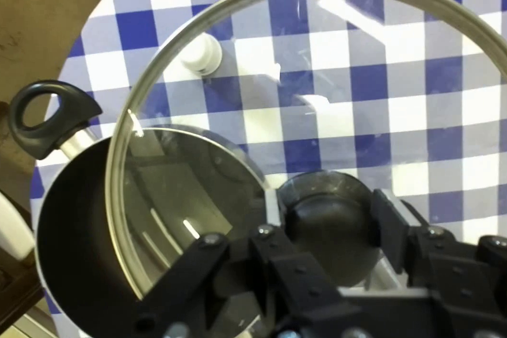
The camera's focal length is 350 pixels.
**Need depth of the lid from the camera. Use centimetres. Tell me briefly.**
From the viewpoint of this photo, the lid is 42.1 centimeters away.

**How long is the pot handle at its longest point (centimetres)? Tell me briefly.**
End to end, the pot handle spans about 8.0 centimeters.

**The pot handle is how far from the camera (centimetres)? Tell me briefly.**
In camera coordinates, the pot handle has a depth of 33.1 centimeters.

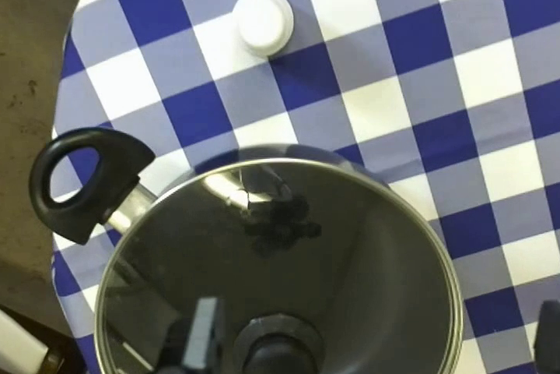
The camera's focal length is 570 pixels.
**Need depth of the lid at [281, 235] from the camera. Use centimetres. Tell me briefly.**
From the viewpoint of this photo, the lid at [281, 235] is 37.9 centimeters away.

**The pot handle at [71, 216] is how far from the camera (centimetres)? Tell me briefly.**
In camera coordinates, the pot handle at [71, 216] has a depth of 37.0 centimeters.

